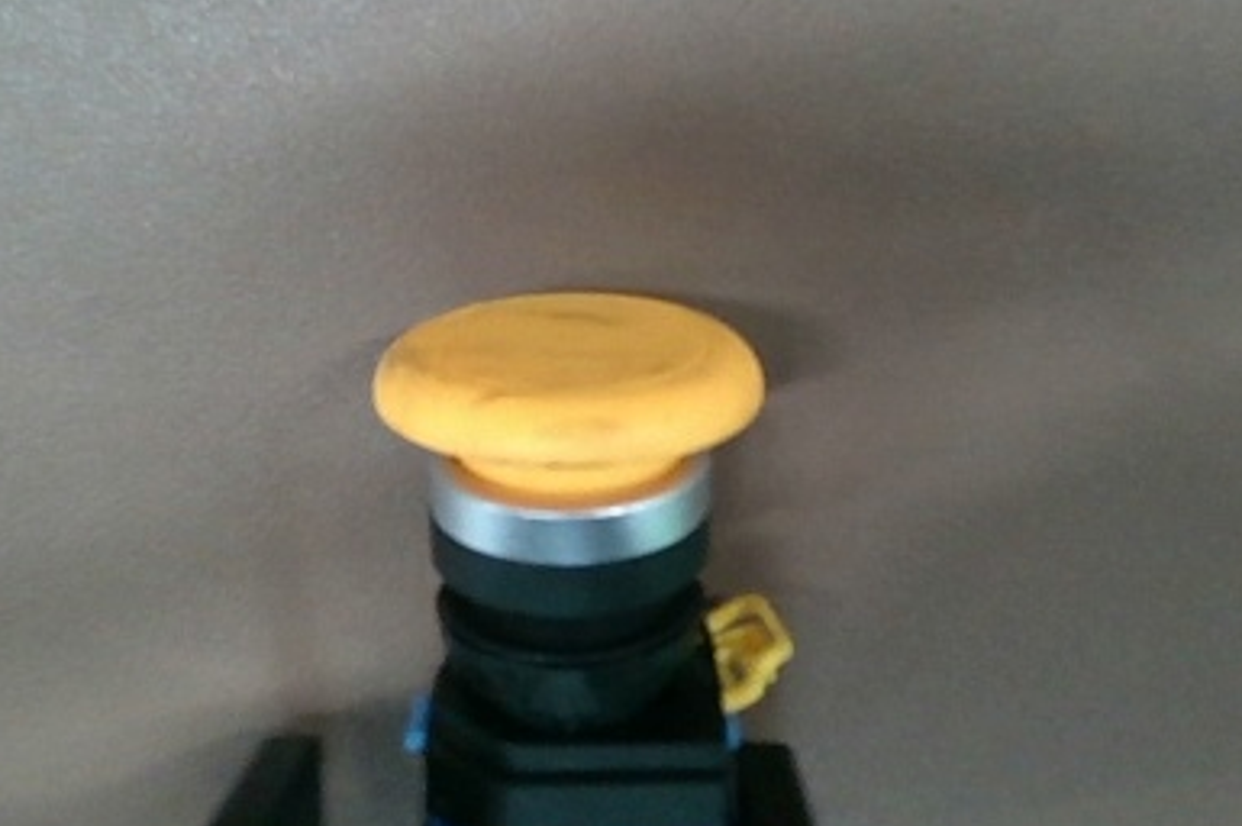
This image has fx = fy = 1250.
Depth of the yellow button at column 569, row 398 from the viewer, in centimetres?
11.4 centimetres
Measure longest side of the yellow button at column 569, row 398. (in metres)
0.037 metres
